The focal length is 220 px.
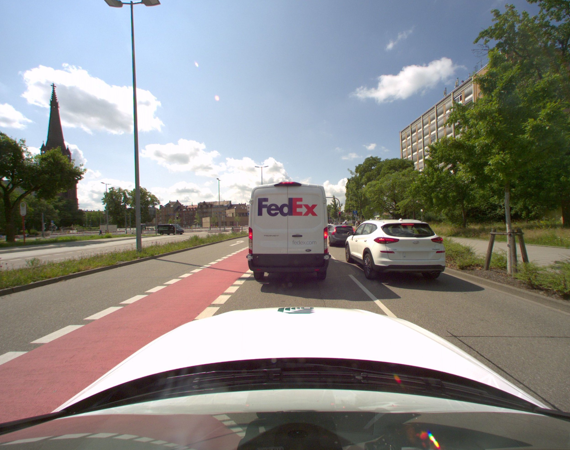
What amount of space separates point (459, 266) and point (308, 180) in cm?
546

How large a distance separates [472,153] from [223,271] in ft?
26.1

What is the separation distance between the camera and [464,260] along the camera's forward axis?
21.2 ft

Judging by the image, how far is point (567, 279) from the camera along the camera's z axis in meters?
3.77

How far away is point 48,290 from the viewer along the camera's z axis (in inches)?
214

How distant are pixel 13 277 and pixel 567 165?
2308 centimetres

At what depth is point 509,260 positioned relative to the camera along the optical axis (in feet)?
20.9

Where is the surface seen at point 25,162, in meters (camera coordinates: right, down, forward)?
(-26.51, -6.33, 23.59)

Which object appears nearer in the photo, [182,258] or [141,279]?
[141,279]

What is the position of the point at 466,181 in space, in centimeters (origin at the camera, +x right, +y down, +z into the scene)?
(514, -122, 607)

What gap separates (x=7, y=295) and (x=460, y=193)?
24183 mm

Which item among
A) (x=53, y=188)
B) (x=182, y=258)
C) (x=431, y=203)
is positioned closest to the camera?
(x=182, y=258)

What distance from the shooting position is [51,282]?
612cm

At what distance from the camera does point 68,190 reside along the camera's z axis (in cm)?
2502

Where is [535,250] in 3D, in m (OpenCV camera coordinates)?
(10.23, 1.01, 8.66)

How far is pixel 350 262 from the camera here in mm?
8524

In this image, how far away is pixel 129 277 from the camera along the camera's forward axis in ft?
21.7

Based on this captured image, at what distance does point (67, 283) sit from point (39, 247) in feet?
60.4

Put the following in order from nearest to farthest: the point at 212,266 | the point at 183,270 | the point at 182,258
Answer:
1. the point at 183,270
2. the point at 212,266
3. the point at 182,258

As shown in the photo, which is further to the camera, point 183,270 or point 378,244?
point 183,270

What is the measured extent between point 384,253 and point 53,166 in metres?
33.1

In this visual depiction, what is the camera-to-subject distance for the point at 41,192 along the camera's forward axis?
23831 mm

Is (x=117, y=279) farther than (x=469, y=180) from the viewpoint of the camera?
Yes
